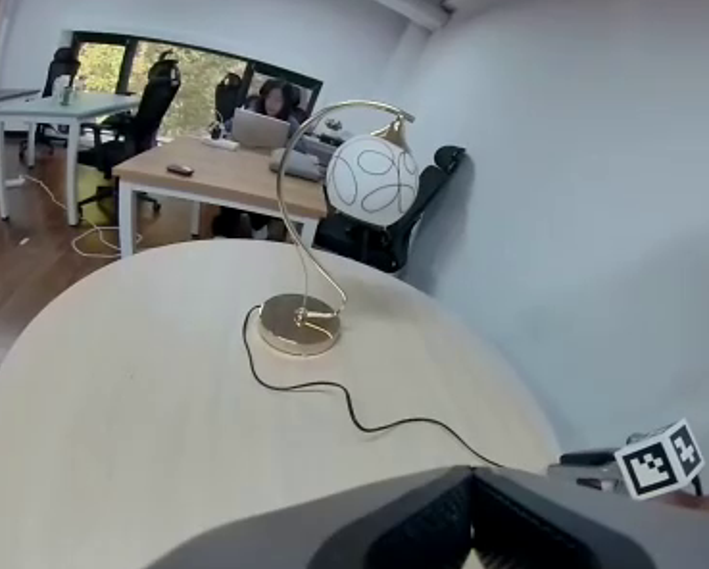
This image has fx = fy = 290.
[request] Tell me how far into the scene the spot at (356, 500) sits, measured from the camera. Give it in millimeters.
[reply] Estimated at 76 mm.
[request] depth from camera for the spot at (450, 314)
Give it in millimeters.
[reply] The camera is 786 mm from the spot at (450, 314).
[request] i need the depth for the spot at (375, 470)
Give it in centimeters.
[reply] The spot at (375, 470) sits about 34.8 cm away.
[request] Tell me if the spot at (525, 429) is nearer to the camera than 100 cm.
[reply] yes
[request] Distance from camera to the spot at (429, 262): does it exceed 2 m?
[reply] no
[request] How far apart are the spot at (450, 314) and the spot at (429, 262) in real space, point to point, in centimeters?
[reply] 99.3 cm
